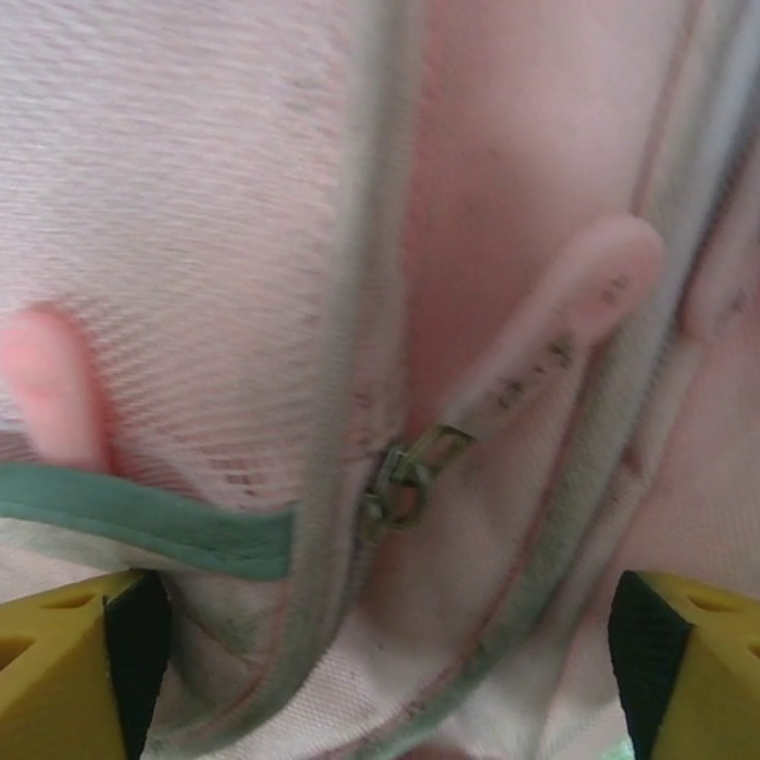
hand lateral shift for the metal zip slider @ 406,475: 0.1 cm right
gripper-frame up/down to the metal zip slider @ 406,475: 2.3 cm up
